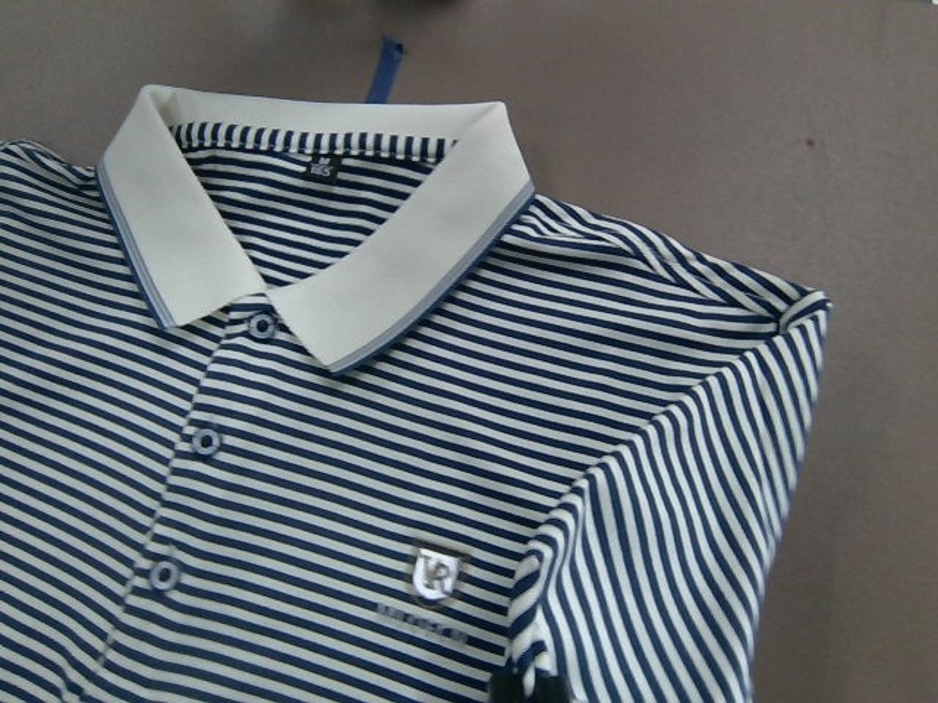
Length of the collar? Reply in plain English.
End to end, the collar spans about 16.1 cm.
